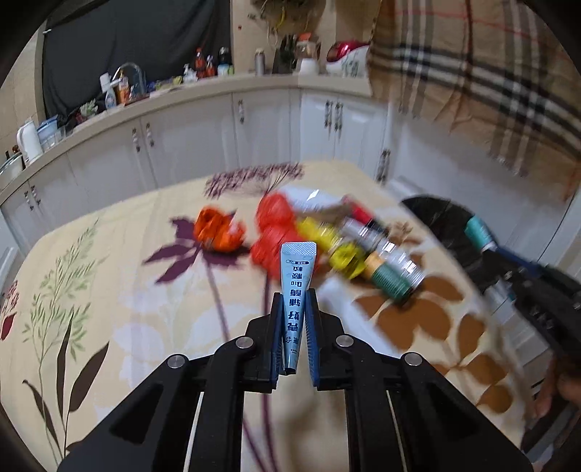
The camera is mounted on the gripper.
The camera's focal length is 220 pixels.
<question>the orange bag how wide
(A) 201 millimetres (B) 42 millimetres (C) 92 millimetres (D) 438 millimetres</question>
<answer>(B) 42 millimetres</answer>
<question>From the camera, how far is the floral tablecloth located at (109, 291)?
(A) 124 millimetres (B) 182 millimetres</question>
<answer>(B) 182 millimetres</answer>
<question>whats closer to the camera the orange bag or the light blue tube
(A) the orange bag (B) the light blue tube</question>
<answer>(B) the light blue tube</answer>
